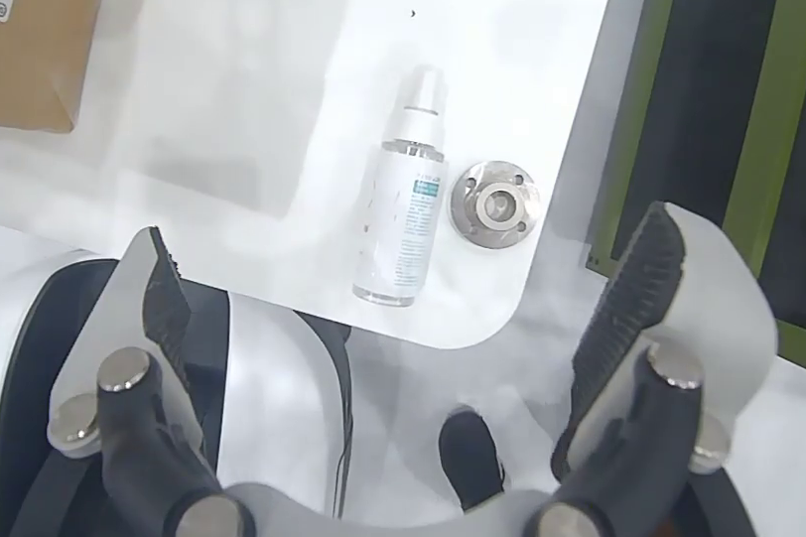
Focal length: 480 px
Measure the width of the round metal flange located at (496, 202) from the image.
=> 6 centimetres.
